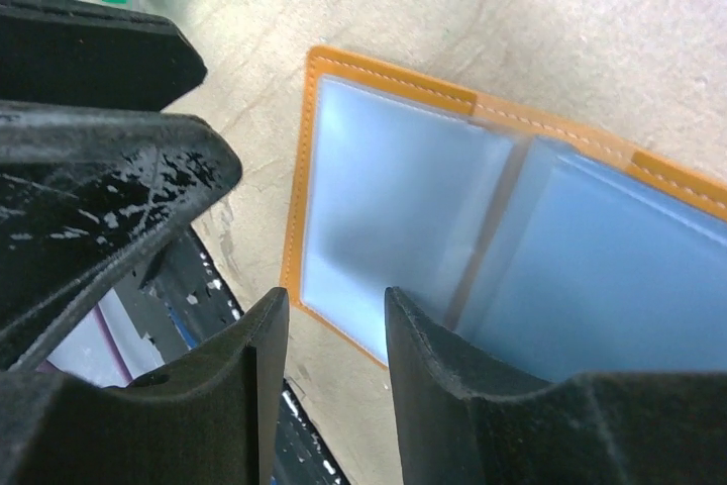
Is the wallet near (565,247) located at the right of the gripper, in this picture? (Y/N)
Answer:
Y.
